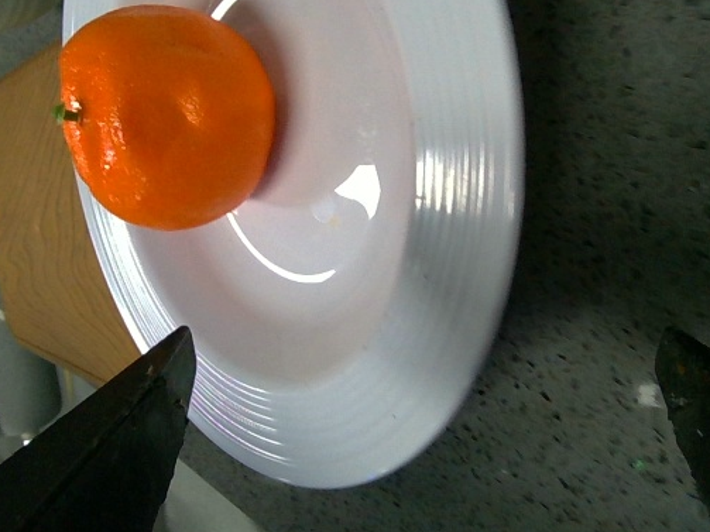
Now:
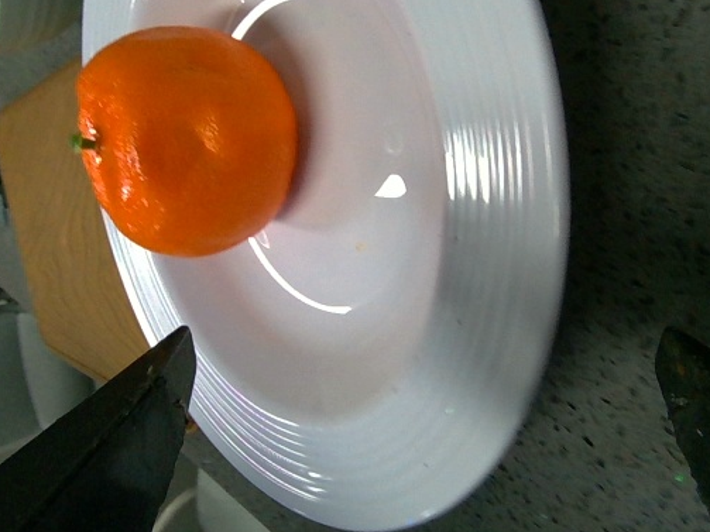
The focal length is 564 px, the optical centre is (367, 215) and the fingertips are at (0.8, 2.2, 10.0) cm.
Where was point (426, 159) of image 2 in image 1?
[397, 143]
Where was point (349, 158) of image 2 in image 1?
[323, 139]
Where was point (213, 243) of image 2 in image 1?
[192, 216]
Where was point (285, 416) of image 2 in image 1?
[256, 384]
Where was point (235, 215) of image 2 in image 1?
[214, 188]
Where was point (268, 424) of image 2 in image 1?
[240, 391]
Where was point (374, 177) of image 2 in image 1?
[347, 157]
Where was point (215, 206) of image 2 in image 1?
[195, 179]
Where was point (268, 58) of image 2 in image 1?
[248, 39]
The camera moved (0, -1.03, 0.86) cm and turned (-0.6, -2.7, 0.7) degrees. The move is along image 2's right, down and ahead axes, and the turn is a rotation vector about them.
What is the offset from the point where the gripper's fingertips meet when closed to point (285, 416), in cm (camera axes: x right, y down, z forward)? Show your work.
Same point in image 1: (256, 384)
Lens distortion: small
With the camera's turn undone = (256, 384) rotated by (0.6, 2.7, -0.7) degrees = (286, 377)
Disparity in y = 377 − 416 = -39 px
Pixels from centre = 377 − 215 = 162 px
Depth = (focal length × move down − pixels from centre × move ahead) / disparity = (564 × (-1.03) − 162 × 0.86) / (-39) = (-580.92 − 139.32) / (-39) = -720.24 / (-39) = 18.5 cm
Right of the camera = (x − centre x) × depth / focal length = (285 − 367) × 18.5 / 564 = -2.7 cm
Down from the camera = (y − centre y) × depth / focal length = (416 − 215) × 18.5 / 564 = 6.6 cm
From the fingertips = (right, down, depth) − fingertips = (-2.7, 6.6, 18.5) − (0.8, 2.2, 10.0) = (-3.5, 4.4, 8.5) cm
Would the fingertips close on that exact spot? no
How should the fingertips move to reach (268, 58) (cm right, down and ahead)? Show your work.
Same point in image 1: (248, 39)
Lens distortion: small
With the camera's turn undone = (248, 39) rotated by (0.6, 2.7, -0.7) degrees = (273, 35)
Disparity in y = 35 − 58 = -23 px
Pixels from centre = 35 − 215 = -180 px
Depth = (focal length × move down − pixels from centre × move ahead) / disparity = (564 × (-1.03) − (-180) × 0.86) / (-23) = (-580.92 − (-154.8)) / (-23) = -426.12 / (-23) = 18.5 cm
Right of the camera = (x − centre x) × depth / focal length = (268 − 367) × 18.5 / 564 = -3.2 cm
Down from the camera = (y − centre y) × depth / focal length = (58 − 215) × 18.5 / 564 = -5.1 cm
From the fingertips = (right, down, depth) − fingertips = (-3.2, -5.1, 18.5) − (0.8, 2.2, 10.0) = (-4.0, -7.3, 8.5) cm
Would the fingertips close on that exact spot? no
